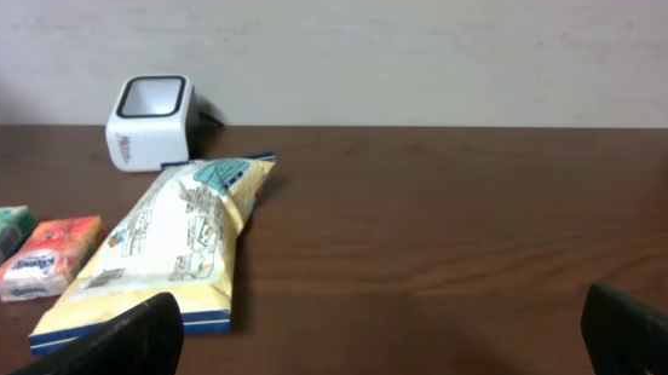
Suppose the robot is aiming for the green packet at (x=13, y=223) but is positioned above the white printed packet at (x=167, y=251) by mistake. To fix this, should it move left or right?
1. right 2. left
Answer: 2.
Suppose the green packet at (x=13, y=223) leans over sideways onto the white printed packet at (x=167, y=251). Which side of the green packet at (x=13, y=223) should be propped, right or left, camera's view?
1. right 2. left
Answer: 1.
